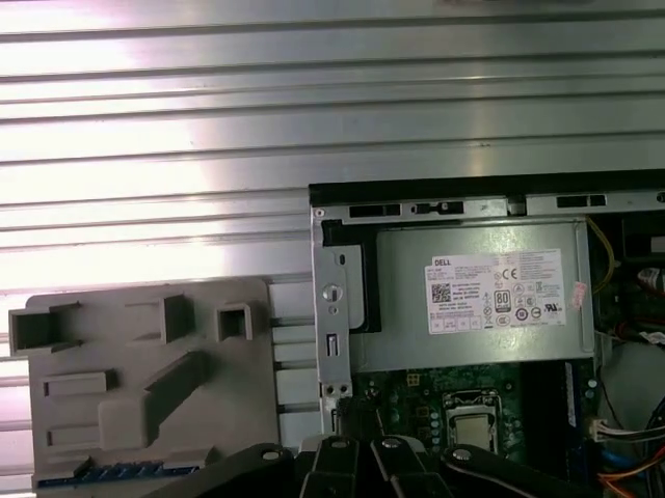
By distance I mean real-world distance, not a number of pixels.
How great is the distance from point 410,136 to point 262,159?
0.460ft

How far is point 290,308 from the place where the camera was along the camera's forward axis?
379 mm

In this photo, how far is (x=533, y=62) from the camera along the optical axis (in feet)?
1.280

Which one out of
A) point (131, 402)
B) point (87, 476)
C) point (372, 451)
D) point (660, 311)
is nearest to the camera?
point (372, 451)

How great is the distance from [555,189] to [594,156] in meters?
0.224

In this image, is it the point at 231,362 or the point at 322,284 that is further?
the point at 231,362

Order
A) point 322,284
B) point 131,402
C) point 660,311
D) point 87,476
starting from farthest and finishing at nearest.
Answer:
point 660,311 → point 87,476 → point 131,402 → point 322,284

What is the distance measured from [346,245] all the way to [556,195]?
0.116 metres

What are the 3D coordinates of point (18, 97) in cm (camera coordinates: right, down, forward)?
(-29.2, -14.7, 38.0)

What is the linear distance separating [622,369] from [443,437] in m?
0.187

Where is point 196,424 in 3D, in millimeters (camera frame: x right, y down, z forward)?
(-120, 153, 366)

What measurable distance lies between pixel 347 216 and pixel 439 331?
0.263 ft

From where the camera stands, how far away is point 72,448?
0.351 m

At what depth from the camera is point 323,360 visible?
20.9 centimetres

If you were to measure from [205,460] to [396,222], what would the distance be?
0.882ft

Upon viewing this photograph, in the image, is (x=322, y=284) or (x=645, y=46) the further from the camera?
(x=645, y=46)

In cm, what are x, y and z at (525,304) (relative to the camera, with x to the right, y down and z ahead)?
(10.7, 2.8, 22.6)

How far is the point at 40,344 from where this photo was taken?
346 mm

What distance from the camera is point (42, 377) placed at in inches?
14.34

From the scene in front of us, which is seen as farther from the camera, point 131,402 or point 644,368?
point 644,368

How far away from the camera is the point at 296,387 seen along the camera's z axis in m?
0.377

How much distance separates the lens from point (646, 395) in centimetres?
38.6

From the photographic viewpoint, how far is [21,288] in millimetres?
374
